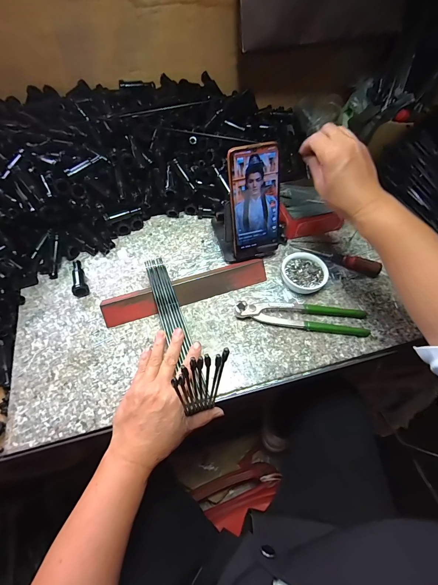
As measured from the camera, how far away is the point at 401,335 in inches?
17.12

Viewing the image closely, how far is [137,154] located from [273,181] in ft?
0.848

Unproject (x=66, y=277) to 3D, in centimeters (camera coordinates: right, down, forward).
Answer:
(-25.3, -2.5, 47.2)

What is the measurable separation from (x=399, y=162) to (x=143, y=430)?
2.257 feet

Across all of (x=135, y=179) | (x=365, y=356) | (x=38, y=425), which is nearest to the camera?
(x=38, y=425)

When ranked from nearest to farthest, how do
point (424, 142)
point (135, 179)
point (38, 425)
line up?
1. point (38, 425)
2. point (135, 179)
3. point (424, 142)

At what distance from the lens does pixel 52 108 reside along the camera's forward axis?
519mm

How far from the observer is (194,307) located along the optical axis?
1.467ft

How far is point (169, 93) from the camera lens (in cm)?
56.2

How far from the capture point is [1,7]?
0.450m

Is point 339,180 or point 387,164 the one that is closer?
point 339,180

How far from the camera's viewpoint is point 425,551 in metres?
0.210

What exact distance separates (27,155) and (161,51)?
1.076ft

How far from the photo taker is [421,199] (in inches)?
22.45

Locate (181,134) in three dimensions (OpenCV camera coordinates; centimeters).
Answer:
(-7.1, -30.0, 54.0)

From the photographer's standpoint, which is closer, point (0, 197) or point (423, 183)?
point (0, 197)

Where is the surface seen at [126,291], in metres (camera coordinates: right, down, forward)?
(-0.149, -0.002, 0.458)

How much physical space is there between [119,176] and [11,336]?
1.021ft

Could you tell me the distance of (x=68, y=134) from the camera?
0.505 metres

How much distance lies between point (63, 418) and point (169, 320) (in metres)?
0.179

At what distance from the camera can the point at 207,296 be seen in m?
0.454

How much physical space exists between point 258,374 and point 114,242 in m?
0.339

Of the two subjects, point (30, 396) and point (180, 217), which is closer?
point (30, 396)
